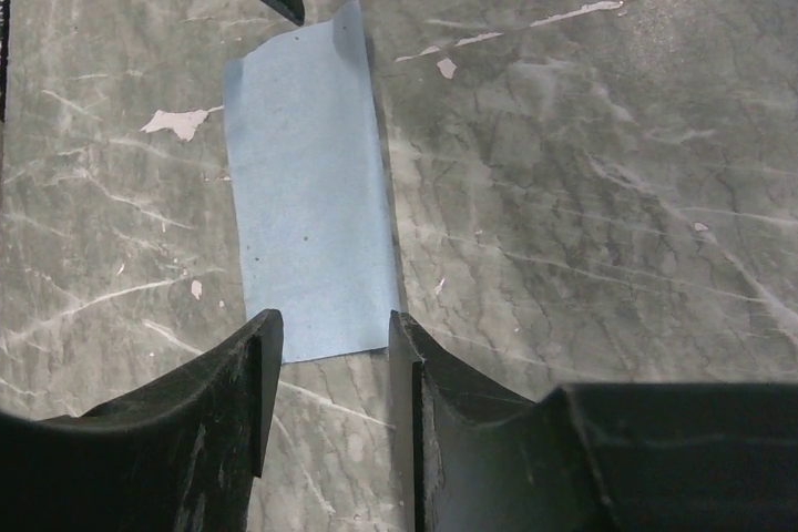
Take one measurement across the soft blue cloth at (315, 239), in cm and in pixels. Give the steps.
Actual size: about 14.4 cm
Opposite edges: (292, 33), (329, 356)
Size in pixels = sqrt((329 - 292)^2 + (356 - 33)^2) = 325 px
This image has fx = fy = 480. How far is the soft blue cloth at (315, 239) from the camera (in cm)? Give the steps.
Depth = focal length * actual size / size in pixels = 480 * 14.4 / 325 = 21.3 cm
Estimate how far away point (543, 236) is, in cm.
16.9
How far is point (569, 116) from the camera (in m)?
0.17
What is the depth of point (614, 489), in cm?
3.0
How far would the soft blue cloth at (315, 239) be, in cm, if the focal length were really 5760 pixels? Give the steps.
Depth = focal length * actual size / size in pixels = 5760 * 14.4 / 325 = 255.2 cm
